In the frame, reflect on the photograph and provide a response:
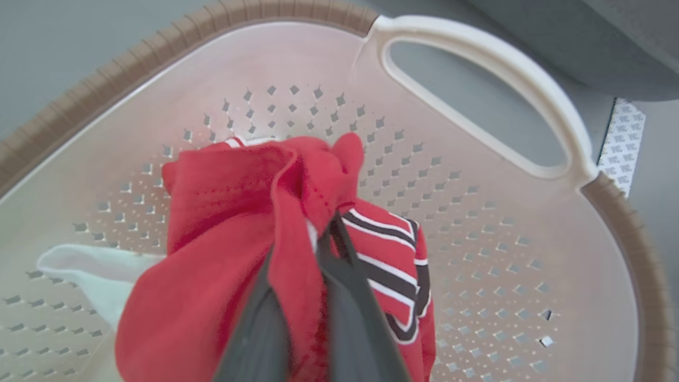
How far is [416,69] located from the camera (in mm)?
336

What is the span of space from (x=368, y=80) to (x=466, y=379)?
0.540 feet

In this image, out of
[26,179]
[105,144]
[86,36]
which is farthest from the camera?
[86,36]

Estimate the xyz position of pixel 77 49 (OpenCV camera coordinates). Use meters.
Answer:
(-0.206, -0.112, 0.252)

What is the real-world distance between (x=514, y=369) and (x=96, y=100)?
0.214m

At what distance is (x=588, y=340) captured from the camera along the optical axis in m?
0.146

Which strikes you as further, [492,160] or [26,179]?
[492,160]

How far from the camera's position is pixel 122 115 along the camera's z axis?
4.85 inches

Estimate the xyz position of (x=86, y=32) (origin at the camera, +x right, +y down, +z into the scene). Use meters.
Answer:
(-0.203, -0.130, 0.260)

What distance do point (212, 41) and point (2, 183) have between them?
3.51 inches

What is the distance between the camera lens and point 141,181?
0.152 meters

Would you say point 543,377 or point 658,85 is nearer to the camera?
point 543,377

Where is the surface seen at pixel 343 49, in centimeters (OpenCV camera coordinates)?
(0.2, -6.0, 15.1)

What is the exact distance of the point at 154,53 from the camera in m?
0.122

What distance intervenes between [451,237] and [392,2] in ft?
0.853

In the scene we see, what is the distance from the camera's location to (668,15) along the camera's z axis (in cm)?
24.2

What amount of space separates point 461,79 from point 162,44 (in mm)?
296

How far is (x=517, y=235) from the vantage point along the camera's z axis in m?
0.168

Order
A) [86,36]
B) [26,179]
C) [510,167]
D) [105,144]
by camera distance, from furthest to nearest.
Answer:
[86,36] → [510,167] → [105,144] → [26,179]

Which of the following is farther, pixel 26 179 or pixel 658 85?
pixel 658 85

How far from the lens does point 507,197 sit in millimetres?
162

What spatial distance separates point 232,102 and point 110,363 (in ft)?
0.559

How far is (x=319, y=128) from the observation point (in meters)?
0.182
